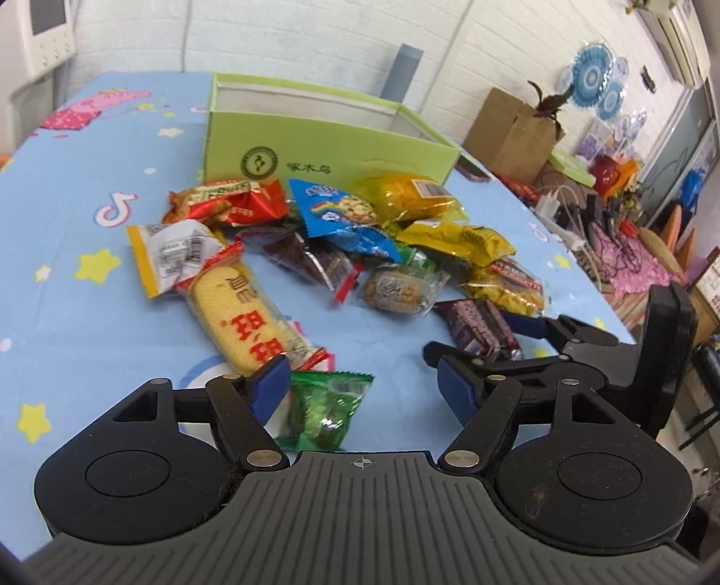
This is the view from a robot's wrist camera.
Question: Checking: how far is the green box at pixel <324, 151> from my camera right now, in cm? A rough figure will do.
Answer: I'd estimate 31 cm.

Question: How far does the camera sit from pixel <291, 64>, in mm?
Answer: It's about 667 mm away.

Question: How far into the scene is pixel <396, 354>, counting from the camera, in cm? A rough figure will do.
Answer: It's roughly 24 cm from the lens.

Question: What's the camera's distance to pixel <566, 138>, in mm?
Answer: Around 1163 mm.

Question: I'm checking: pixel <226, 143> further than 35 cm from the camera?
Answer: No

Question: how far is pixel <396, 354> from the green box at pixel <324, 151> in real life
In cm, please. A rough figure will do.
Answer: My estimate is 20 cm.

